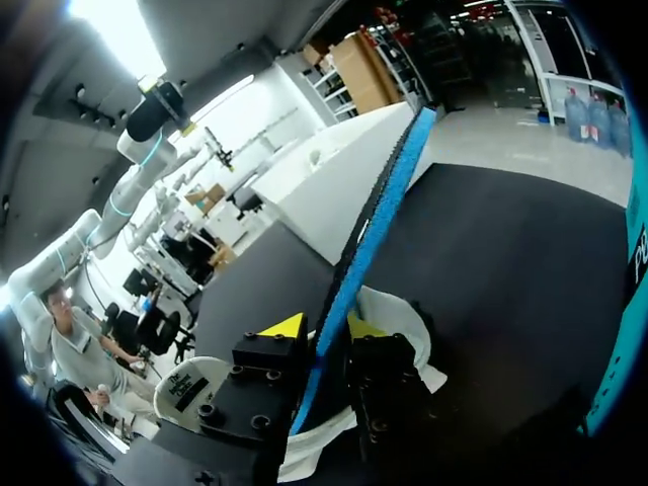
**The point at <400, 179> — depth?
A: 7 cm
B: 3 cm**
A

**Straight-line distance, the point at <141, 257> to the point at <219, 271>?
A: 48 cm
B: 74 cm
C: 114 cm**
C

**Any idea how far the point at <350, 281> is from the point at <442, 389>?
A: 5 cm
B: 16 cm
C: 28 cm
D: 9 cm**
B

